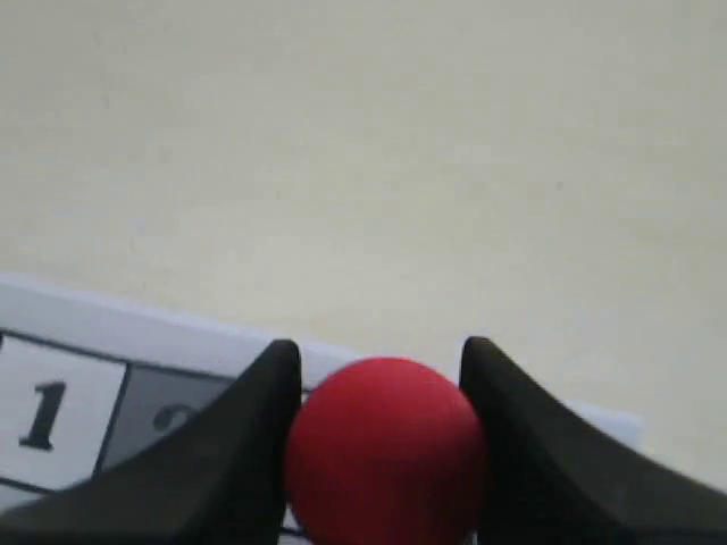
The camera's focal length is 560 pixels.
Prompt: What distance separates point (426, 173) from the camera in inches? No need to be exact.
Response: 9 in.

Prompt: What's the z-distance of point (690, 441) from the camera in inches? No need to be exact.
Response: 9 in.

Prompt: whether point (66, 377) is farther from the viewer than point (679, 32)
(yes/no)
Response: No.

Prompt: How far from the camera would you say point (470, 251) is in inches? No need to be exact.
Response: 9 in.

